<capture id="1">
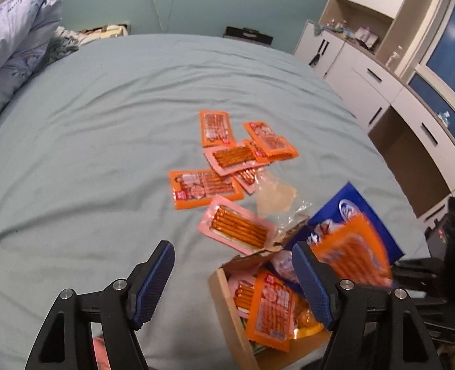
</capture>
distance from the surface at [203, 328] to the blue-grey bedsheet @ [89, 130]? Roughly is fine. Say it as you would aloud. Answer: Thirty-nine centimetres
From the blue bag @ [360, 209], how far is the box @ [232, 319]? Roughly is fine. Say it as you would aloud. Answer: Sixteen centimetres
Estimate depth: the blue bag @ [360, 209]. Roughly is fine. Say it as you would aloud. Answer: Fifteen centimetres
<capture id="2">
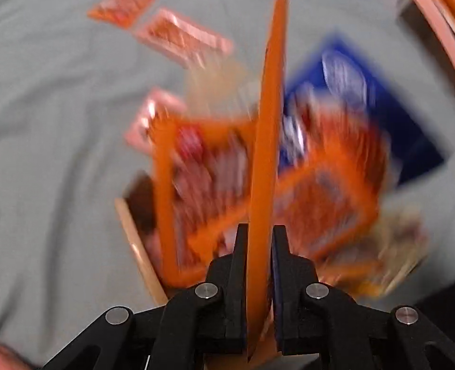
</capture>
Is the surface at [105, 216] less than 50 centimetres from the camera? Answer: Yep
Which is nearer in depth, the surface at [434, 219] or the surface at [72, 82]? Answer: The surface at [72, 82]
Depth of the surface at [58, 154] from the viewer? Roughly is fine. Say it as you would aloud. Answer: Twenty-three centimetres
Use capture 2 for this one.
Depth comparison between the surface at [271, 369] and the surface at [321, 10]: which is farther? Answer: The surface at [321, 10]
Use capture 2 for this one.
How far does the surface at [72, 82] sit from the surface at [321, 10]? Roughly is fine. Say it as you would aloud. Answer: Forty-two centimetres
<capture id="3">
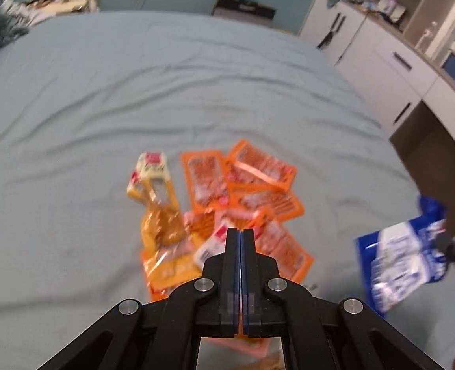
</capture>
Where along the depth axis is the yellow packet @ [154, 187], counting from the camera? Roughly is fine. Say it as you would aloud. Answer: Thirty-two centimetres
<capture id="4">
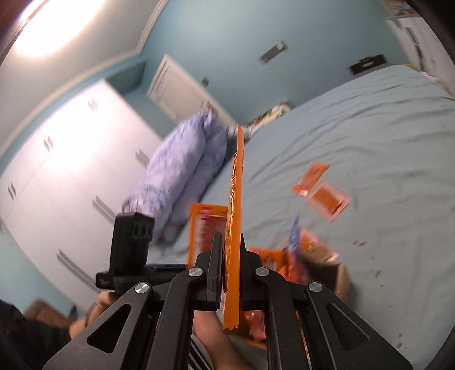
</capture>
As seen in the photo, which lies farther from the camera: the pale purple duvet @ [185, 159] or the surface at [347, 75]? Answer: The surface at [347, 75]
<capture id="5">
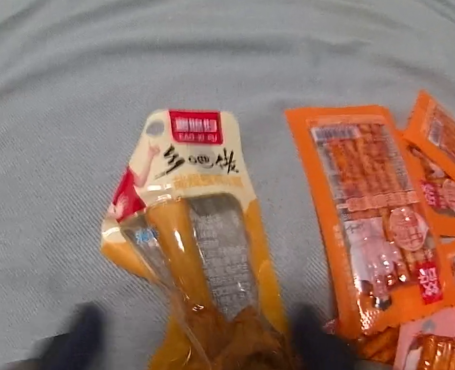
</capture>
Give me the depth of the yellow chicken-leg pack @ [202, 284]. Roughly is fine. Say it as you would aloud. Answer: Ten centimetres
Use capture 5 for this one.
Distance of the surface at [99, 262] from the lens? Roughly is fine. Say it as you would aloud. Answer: Eleven centimetres
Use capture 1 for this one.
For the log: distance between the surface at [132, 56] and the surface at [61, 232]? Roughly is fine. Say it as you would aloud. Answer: Sixty-two centimetres
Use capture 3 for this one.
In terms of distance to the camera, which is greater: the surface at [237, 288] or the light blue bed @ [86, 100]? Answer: The light blue bed @ [86, 100]
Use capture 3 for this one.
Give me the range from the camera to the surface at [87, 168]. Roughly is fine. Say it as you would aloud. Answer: Thirty-one centimetres
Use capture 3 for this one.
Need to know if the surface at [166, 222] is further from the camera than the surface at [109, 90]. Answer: Nope
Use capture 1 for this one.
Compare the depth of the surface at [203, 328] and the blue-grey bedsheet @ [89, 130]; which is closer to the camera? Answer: The surface at [203, 328]
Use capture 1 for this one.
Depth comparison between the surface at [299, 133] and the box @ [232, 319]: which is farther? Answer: The surface at [299, 133]
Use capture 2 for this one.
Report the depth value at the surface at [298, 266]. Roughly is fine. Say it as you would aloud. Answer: Nine centimetres
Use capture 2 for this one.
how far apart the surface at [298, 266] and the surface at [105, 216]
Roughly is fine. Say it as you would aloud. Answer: Nineteen centimetres
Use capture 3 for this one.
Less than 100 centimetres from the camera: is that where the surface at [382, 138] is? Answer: Yep
